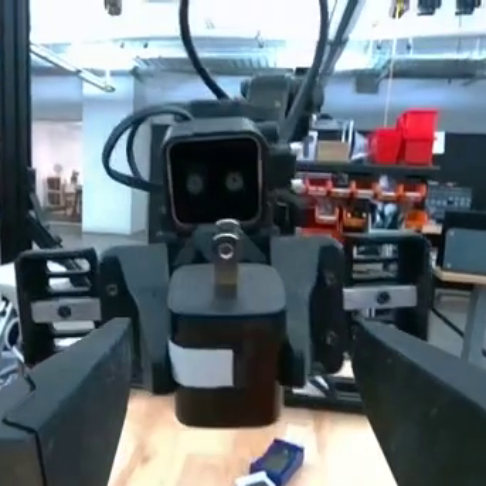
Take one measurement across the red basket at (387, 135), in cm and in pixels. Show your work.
True span ≈ 16.4 cm
Opposite edges: (386, 128), (386, 163)
Apparent span = 163 - 128 = 35 px
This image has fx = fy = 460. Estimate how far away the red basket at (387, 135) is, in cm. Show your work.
Depth = focal length × true span / apparent span = 460 × 16.4 / 35 = 215.5 cm
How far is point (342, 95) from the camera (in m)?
4.941
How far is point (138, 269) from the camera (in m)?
0.188
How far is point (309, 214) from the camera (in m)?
2.225
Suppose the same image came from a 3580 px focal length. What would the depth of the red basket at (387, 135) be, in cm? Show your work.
Depth = focal length × true span / apparent span = 3580 × 16.4 / 35 = 1677.5 cm
